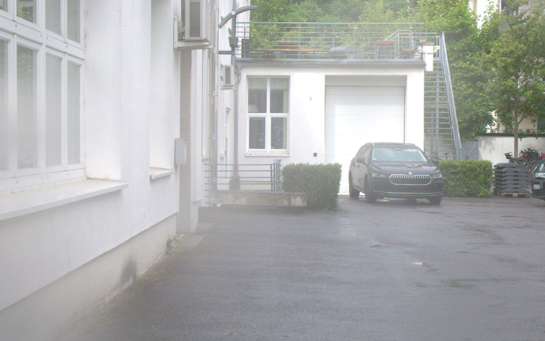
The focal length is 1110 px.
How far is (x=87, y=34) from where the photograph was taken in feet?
31.4

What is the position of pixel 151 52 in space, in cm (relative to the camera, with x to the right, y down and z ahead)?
(-120, -116, 1092)

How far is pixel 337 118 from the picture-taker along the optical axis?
33.9 meters

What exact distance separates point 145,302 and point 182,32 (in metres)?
4.54

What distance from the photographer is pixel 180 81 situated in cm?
1332

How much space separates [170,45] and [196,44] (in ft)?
1.02

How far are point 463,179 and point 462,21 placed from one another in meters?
14.6

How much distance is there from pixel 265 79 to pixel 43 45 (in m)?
26.0

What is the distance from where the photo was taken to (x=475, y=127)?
4418cm

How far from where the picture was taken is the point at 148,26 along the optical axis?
10650mm

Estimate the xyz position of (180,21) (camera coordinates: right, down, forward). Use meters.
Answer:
(-1.10, -1.76, 13.18)

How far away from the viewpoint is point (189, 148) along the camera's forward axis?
44.6 feet

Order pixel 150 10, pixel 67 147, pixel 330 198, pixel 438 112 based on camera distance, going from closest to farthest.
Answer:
pixel 67 147
pixel 150 10
pixel 330 198
pixel 438 112

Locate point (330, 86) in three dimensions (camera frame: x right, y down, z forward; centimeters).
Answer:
(173, -251, 3317)

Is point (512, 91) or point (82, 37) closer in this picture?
point (82, 37)

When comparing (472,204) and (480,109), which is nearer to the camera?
(472,204)

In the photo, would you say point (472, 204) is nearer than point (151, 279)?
No

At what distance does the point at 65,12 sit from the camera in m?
8.86

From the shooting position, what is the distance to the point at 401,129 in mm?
33848

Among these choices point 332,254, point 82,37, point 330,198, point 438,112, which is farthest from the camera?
point 438,112

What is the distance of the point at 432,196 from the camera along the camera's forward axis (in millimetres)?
26106

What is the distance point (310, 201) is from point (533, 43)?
2026 cm

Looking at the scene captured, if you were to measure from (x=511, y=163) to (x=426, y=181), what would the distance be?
13232 millimetres
